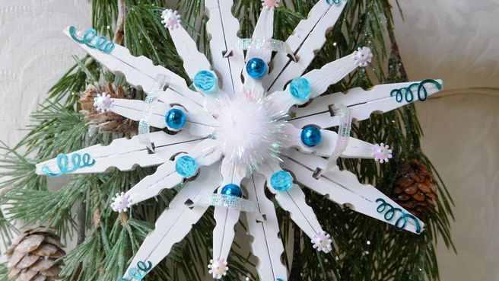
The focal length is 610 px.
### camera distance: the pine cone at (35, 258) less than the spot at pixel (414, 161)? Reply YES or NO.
YES.

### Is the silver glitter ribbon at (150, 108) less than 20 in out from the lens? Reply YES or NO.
YES.

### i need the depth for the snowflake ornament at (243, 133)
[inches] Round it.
That's 11 in.

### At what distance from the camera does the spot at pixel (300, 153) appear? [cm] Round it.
28 cm or so.

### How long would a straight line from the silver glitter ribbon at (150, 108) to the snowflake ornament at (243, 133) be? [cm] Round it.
4 cm or so.

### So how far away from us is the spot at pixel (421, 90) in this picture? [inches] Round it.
Somewhere near 11 in.

